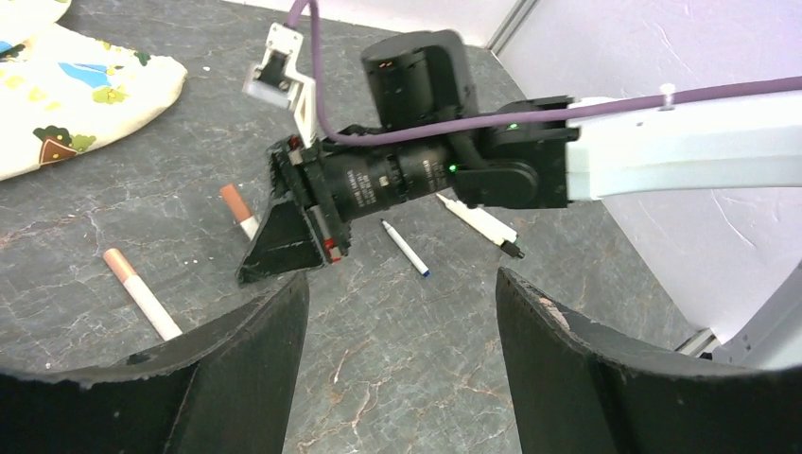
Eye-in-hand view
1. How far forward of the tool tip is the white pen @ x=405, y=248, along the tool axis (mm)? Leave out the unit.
206
